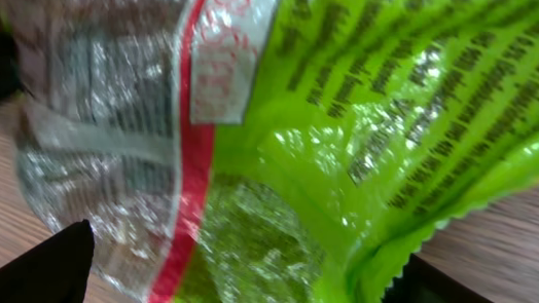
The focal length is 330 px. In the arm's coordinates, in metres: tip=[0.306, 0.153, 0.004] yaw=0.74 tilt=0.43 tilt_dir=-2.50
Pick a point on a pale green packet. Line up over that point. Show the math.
Pale green packet: pixel (394, 133)
Spot straight below the gripper: (220, 239)
Gap right in the image ≈ 0.037 m
Gap up in the image ≈ 0.039 m
Image right, in the arm's axes = (cos(yaw), sin(yaw)) = (cos(0.74), sin(0.74)) = (0.738, 0.674)
Image up, in the arm's axes = (-sin(yaw), cos(yaw)) = (-0.674, 0.738)
Move = gap right × image right + gap up × image up = 0.037 × (0.738, 0.674) + 0.039 × (-0.674, 0.738) = (0.001, 0.054) m
Target = tip + move = (0.306, 0.153) + (0.001, 0.054) = (0.307, 0.207) m
Distance to move = √(0.001² + 0.054²) = 0.054 m
Lined up to begin with (within 0.02 m)? 0.054 ≥ 0.02, so no
